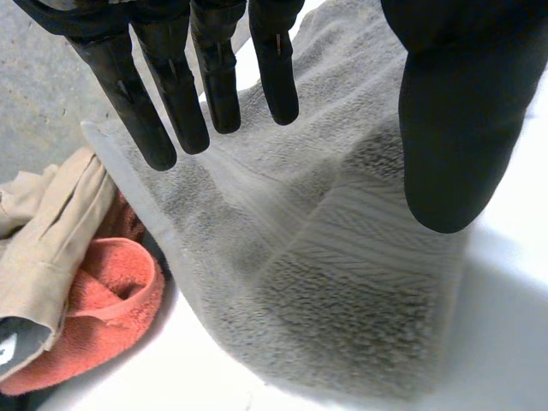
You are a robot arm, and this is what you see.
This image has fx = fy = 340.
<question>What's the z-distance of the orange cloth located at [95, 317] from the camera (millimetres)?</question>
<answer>Around 210 millimetres.</answer>
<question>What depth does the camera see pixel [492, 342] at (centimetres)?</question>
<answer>Somewhere near 11.2 centimetres.</answer>
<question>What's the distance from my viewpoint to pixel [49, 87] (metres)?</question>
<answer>It's 0.548 metres away.</answer>
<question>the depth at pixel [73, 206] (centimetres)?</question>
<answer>Pixel [73, 206] sits about 25.4 centimetres away.</answer>
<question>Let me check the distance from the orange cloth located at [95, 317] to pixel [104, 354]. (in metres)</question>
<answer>Best guess: 0.034 metres.</answer>
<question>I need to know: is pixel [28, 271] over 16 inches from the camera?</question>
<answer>no</answer>
